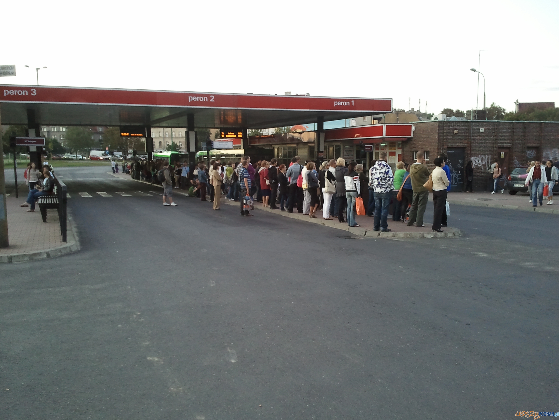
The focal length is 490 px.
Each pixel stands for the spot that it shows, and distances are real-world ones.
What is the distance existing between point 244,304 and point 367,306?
1555 mm

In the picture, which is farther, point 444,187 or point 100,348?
point 444,187

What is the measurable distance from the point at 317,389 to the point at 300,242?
23.2 ft

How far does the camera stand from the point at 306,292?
6.84 m

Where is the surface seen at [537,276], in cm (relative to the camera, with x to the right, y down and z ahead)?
(405, 104, 771)

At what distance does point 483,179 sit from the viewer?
1186 inches

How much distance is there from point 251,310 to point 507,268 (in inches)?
186

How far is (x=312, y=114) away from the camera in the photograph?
98.6 feet

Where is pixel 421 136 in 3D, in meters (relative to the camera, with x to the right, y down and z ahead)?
(8.81, -4.56, 30.42)

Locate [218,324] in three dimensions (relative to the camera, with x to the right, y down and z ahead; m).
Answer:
(-0.70, 1.29, 5.57)

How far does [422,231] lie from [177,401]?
934 cm

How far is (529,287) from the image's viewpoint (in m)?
7.04

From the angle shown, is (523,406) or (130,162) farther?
(130,162)

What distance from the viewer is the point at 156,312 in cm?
601

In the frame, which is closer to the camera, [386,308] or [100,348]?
[100,348]

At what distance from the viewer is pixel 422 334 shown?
523cm

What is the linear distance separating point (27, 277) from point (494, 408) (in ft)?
23.3

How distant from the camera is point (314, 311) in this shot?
19.7 feet

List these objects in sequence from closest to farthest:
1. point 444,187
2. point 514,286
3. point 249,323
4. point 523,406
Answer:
point 523,406
point 249,323
point 514,286
point 444,187

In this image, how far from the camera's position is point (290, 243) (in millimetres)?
10852

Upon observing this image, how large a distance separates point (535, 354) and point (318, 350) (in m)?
2.06

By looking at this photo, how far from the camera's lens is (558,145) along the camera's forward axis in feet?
103

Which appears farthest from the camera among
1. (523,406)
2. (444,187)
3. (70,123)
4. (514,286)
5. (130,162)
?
(130,162)
